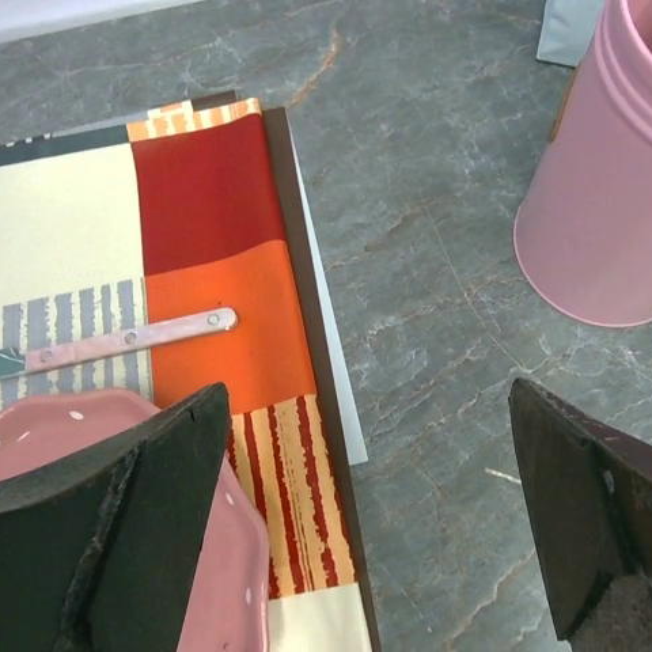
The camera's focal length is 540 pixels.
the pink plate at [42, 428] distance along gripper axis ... 5.2 centimetres
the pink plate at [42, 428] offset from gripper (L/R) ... 16.8 centimetres to the left
